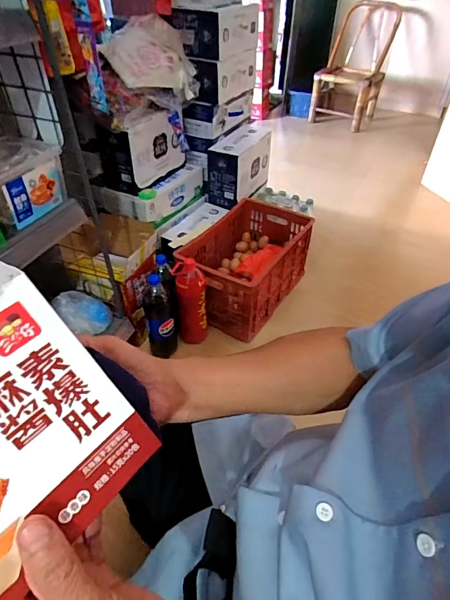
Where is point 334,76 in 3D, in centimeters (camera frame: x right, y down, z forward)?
(58.6, -119.9, 203.9)

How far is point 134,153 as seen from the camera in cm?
118.1

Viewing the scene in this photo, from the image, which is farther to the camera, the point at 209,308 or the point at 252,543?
the point at 209,308

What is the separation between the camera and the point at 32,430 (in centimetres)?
22.8

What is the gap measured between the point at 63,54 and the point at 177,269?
0.57 metres

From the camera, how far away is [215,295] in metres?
1.23

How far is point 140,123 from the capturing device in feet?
3.74

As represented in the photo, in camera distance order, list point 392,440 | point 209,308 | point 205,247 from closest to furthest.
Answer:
point 392,440 < point 209,308 < point 205,247

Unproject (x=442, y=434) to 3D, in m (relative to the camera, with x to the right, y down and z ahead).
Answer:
(0.135, 0.083, 0.235)

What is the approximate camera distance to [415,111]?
2.31 m

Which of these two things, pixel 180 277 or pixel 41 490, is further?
pixel 180 277

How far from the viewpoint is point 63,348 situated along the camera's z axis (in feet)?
0.81

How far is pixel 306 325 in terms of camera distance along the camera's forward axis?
1.31 m

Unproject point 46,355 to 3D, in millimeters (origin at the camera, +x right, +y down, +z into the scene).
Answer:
(-114, 35, 243)

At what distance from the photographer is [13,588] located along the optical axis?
0.20m

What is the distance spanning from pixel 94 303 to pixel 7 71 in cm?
58.5

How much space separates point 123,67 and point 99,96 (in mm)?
440

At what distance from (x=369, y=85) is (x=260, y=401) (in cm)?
221.6

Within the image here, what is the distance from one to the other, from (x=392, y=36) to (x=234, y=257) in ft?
4.87

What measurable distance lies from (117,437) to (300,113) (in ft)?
8.43

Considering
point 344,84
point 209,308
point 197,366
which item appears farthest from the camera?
point 344,84

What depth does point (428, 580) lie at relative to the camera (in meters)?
0.21
